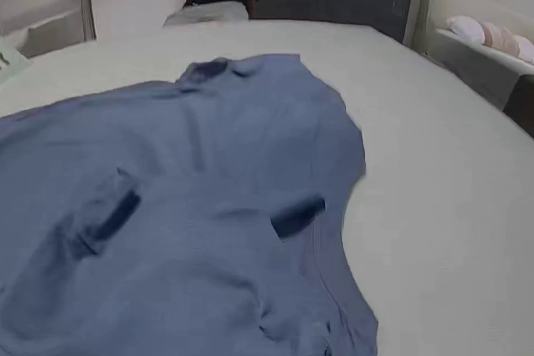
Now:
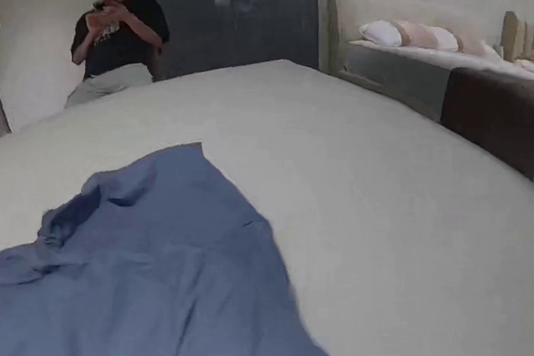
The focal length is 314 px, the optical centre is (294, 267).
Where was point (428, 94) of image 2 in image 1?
[497, 90]
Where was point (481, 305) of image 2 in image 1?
[464, 164]
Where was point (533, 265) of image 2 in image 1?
[512, 167]
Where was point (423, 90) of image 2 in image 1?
[494, 87]
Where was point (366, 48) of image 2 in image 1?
[450, 39]
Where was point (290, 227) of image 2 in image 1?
[352, 104]
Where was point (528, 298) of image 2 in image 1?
[500, 175]
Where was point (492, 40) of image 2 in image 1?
out of view
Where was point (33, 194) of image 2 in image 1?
[158, 66]
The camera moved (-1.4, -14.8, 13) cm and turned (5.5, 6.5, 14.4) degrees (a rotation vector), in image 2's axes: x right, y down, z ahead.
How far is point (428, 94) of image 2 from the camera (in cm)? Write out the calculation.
In image 1: (497, 90)
Lens distortion: too large to triangulate
Depth by eye ≈ 149.2 cm
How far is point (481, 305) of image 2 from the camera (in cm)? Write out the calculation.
In image 1: (464, 164)
Lens distortion: too large to triangulate
Depth by eye ≈ 19.7 cm
